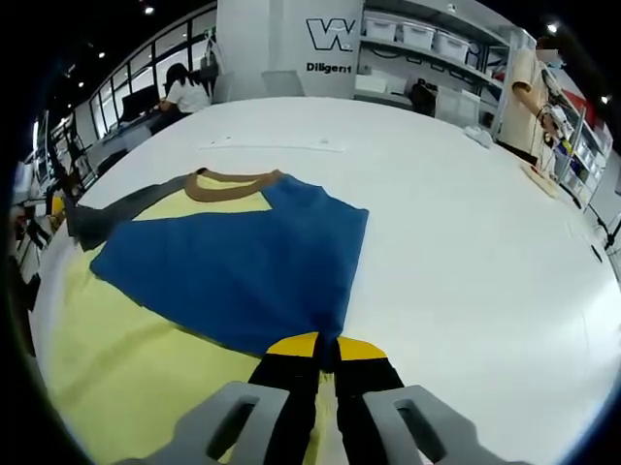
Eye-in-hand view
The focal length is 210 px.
Relative to the camera, the surface at 367,262 sits at a depth of 162 mm.
In this image, the depth of the surface at 194,96 is roughly 1209 mm.
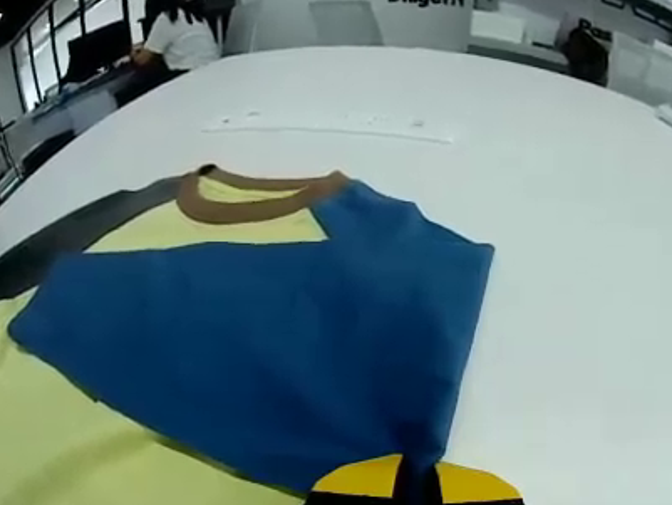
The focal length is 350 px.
Relative to the camera, the surface at 486,41 sits at a depth of 1468 mm.
In this image, the depth of the surface at 248,37 is roughly 1709 mm.
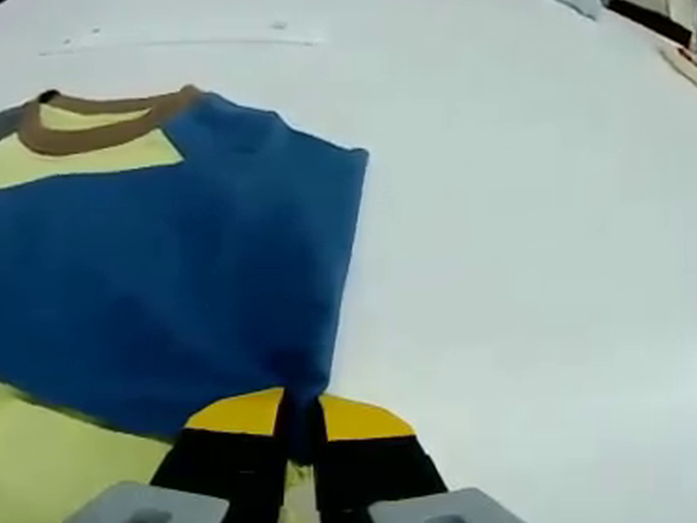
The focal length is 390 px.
Relative to the camera, the surface at 254,30 sits at a depth of 292 mm.
In this image, the depth of the surface at 506,392 is roughly 134 mm.
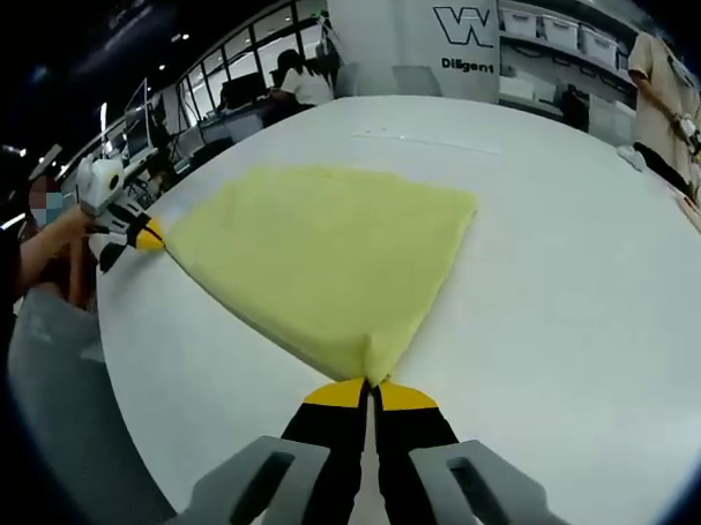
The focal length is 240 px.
Relative to the camera, the surface at 179,282 sits at a depth of 228 mm.
In this image, the depth of the surface at 171,287 is roughly 224 mm.
